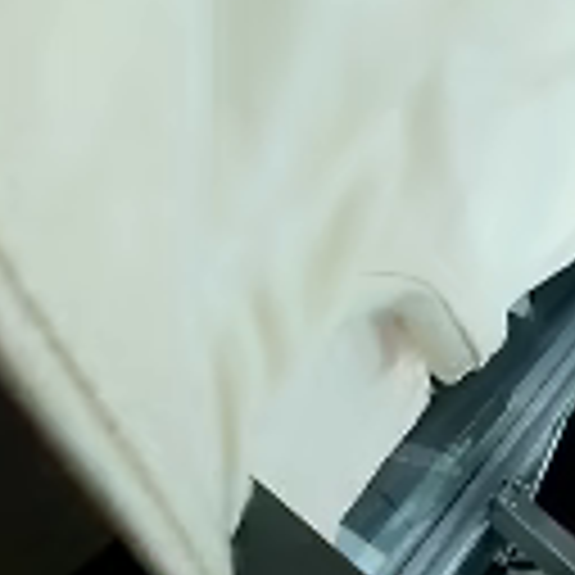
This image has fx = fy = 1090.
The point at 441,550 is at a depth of 595 mm.
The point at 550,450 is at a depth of 755 mm.
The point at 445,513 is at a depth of 614 mm.
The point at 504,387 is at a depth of 585 mm.
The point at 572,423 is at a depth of 775 mm.
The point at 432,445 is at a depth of 508 mm.
